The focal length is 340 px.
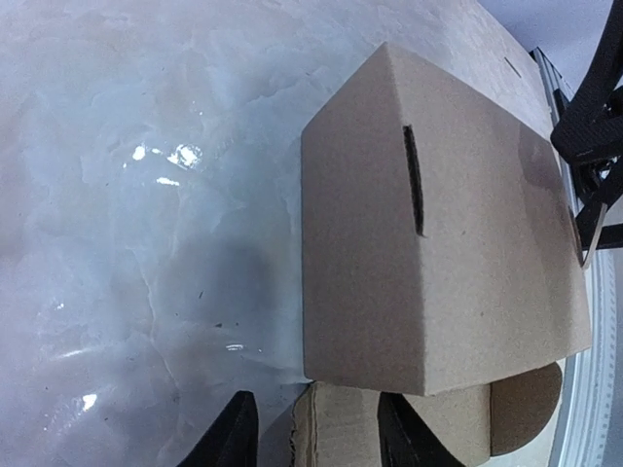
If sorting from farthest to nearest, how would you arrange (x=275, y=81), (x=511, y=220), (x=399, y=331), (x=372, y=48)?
(x=372, y=48) > (x=275, y=81) > (x=511, y=220) > (x=399, y=331)

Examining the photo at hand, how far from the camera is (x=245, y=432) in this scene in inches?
3.14

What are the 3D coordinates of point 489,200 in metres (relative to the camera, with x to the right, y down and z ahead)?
(0.053, -0.010, 0.095)

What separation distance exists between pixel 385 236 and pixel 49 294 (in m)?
0.103

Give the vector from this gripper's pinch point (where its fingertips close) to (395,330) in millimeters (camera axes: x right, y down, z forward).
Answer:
(18, -28, -17)

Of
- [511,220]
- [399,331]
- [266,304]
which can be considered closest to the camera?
[399,331]

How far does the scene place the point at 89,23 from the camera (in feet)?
0.369

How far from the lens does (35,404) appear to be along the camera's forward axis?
0.072 m

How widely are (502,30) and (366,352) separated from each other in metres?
0.482

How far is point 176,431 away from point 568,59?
70.2cm

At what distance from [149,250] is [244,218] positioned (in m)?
0.036

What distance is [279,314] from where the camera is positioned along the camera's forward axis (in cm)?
11.9

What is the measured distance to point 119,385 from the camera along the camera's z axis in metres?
0.088

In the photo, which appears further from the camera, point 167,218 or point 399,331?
point 167,218

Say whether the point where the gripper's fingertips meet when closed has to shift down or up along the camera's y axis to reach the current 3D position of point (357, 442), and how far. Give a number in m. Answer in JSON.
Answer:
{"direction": "down", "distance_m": 0.029}

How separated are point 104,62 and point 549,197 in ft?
0.633

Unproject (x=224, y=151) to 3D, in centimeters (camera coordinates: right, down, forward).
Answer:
(-3.4, -3.2, 12.7)

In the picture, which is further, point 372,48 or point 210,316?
point 372,48

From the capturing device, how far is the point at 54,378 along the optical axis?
78mm

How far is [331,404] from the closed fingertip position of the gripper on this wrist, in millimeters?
25

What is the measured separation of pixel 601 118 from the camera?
0.084 metres

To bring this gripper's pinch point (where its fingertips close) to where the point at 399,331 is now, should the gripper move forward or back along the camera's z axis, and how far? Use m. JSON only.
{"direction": "back", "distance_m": 0.019}

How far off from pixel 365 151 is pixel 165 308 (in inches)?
3.13

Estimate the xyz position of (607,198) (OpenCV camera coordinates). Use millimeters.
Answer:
(146, -17, 125)

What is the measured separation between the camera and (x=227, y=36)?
144mm

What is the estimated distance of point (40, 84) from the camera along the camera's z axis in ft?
0.319
